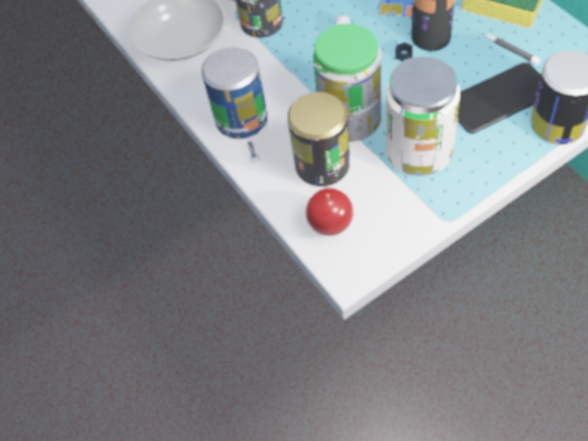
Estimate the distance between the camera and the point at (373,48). 97 cm.
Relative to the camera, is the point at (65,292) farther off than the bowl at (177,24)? Yes.
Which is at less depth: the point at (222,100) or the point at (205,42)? The point at (222,100).
